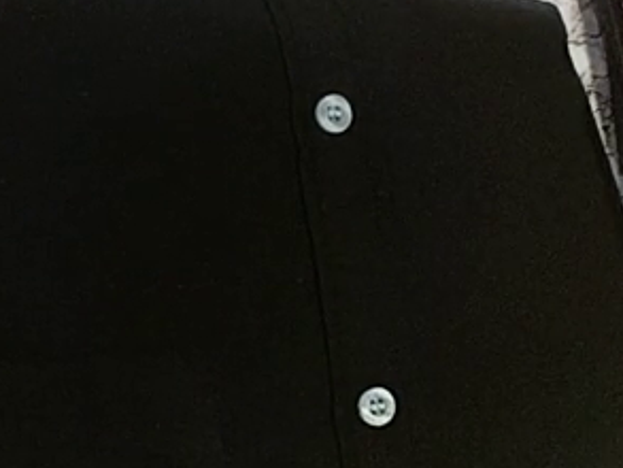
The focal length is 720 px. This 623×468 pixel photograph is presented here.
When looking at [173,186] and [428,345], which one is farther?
[428,345]

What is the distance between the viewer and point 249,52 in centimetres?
20.4

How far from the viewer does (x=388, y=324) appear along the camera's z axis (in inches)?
8.38

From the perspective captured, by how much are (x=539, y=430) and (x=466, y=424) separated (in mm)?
32

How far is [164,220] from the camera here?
0.19 m

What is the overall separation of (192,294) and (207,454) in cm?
4.3

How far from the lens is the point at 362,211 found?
0.21 meters

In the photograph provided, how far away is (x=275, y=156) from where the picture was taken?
20.4 centimetres

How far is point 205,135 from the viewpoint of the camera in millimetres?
196

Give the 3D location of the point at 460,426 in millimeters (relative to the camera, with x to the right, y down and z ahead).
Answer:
(48, 60, 219)

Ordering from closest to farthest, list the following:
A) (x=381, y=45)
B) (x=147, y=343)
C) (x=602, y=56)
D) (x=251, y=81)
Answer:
1. (x=147, y=343)
2. (x=251, y=81)
3. (x=381, y=45)
4. (x=602, y=56)

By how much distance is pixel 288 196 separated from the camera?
0.20 m

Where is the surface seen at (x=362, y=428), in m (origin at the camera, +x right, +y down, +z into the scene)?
(0.015, 0.057, 0.204)

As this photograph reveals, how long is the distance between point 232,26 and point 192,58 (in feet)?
0.06

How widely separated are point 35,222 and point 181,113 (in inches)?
1.98

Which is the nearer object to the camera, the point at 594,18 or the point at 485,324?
the point at 485,324

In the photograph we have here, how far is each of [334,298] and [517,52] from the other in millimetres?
127

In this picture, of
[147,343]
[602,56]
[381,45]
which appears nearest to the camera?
[147,343]

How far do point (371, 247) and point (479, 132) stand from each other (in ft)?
0.20

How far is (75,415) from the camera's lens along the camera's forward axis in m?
0.17

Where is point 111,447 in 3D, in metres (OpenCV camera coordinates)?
(-0.050, 0.055, 0.172)

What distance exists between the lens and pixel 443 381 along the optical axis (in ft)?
0.72
